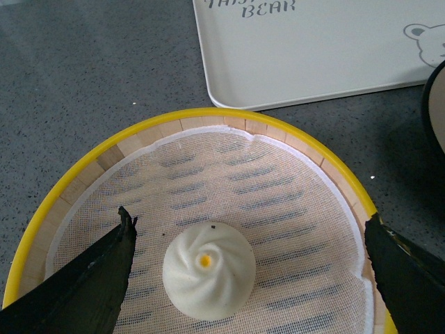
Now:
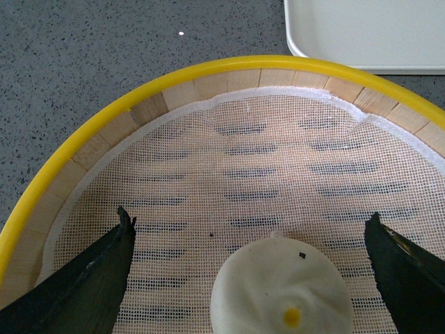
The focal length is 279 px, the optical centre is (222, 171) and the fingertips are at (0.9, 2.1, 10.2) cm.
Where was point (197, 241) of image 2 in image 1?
[154, 240]
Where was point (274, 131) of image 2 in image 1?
[200, 158]
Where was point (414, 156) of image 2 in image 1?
[290, 156]
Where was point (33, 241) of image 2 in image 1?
[38, 255]
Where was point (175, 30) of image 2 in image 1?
[129, 101]
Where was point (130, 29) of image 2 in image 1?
[96, 106]
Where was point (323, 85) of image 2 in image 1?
[223, 122]
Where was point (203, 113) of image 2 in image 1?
[149, 155]
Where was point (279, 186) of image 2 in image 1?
[207, 193]
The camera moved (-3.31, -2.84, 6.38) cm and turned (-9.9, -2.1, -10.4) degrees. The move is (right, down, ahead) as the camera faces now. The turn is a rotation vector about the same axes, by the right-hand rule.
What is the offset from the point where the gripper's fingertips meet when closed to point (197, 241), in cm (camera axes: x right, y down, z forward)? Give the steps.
In image 1: (154, 240)
Lens distortion: small
With the camera's turn undone = (154, 240) rotated by (9.9, 2.1, 10.4) degrees = (159, 178)
Disparity in y = 178 - 241 = -63 px
Pixels from centre = 178 - 171 = 7 px
Depth = (focal length * move down - pixels from centre * move ahead) / disparity = (279 * (-2.84) - 7 * 6.38) / (-63) = (-792.36 - 44.66) / (-63) = -837.02 / (-63) = 13.3 cm
Right of the camera = (x - centre x) * depth / focal length = (197 - 222) * 13.3 / 279 = -1.2 cm
Down from the camera = (y - centre y) * depth / focal length = (241 - 171) * 13.3 / 279 = 3.3 cm
From the fingertips = (right, down, depth) - fingertips = (-1.2, 3.3, 13.3) - (0.9, 2.1, 10.2) = (-2.1, 1.2, 3.1) cm
Between the fingers? no
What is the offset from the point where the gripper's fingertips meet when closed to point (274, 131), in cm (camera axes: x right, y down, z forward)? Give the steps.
In image 1: (200, 158)
Lens distortion: small
With the camera's turn undone = (200, 158) rotated by (9.9, 2.1, 10.4) degrees = (217, 106)
Disparity in x = 217 - 274 = -57 px
Pixels from centre = 217 - 222 = -5 px
Depth = (focal length * move right - pixels from centre * move ahead) / disparity = (279 * (-3.31) - (-5) * 6.38) / (-57) = (-923.49 - (-31.9)) / (-57) = -891.59 / (-57) = 15.6 cm
Right of the camera = (x - centre x) * depth / focal length = (274 - 222) * 15.6 / 279 = 2.9 cm
Down from the camera = (y - centre y) * depth / focal length = (131 - 171) * 15.6 / 279 = -2.2 cm
From the fingertips = (right, down, depth) - fingertips = (2.9, -2.2, 15.6) - (0.9, 2.1, 10.2) = (2.0, -4.3, 5.4) cm
Between the fingers? no
